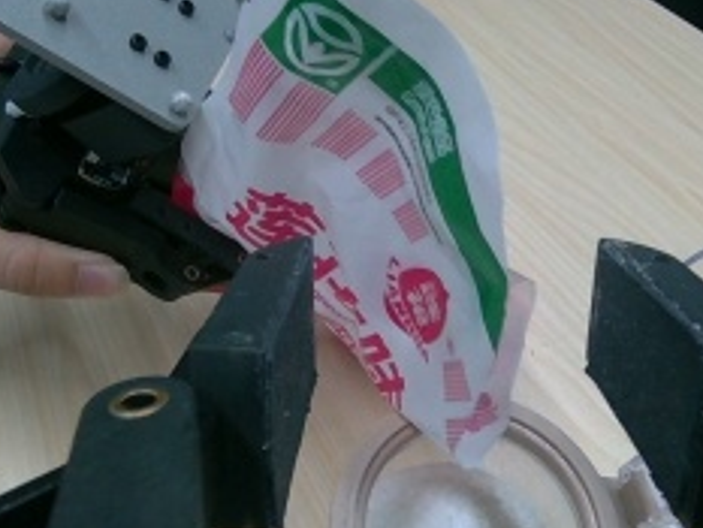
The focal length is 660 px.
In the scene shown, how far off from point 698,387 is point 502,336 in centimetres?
7.2

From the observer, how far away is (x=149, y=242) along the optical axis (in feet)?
0.71

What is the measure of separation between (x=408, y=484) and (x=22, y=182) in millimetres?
146

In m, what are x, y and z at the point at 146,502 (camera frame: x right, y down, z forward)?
(-0.017, 0.020, 0.056)

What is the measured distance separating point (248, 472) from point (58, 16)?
5.05 inches

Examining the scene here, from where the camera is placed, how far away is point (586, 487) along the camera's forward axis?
18.0cm

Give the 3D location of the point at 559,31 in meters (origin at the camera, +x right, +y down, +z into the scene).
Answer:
(0.168, -0.187, 0.511)

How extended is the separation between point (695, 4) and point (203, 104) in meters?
1.63

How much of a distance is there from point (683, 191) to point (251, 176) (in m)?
0.33

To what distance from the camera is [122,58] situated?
6.51 inches

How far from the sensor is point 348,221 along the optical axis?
162mm

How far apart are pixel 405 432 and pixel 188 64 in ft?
0.39

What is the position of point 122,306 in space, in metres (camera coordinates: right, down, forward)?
(-0.110, 0.020, 0.327)

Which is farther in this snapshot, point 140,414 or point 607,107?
point 607,107

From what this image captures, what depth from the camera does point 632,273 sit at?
0.09 meters

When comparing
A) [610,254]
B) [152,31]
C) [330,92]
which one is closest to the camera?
[610,254]

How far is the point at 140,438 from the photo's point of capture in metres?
0.06

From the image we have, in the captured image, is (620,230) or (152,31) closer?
(152,31)

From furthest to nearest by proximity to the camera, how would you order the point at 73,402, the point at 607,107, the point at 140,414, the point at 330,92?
the point at 607,107 → the point at 73,402 → the point at 330,92 → the point at 140,414

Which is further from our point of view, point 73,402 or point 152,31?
point 73,402

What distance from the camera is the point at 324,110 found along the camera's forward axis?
0.14 meters

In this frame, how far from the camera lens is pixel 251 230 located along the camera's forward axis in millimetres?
188

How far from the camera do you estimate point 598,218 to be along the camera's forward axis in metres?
0.38
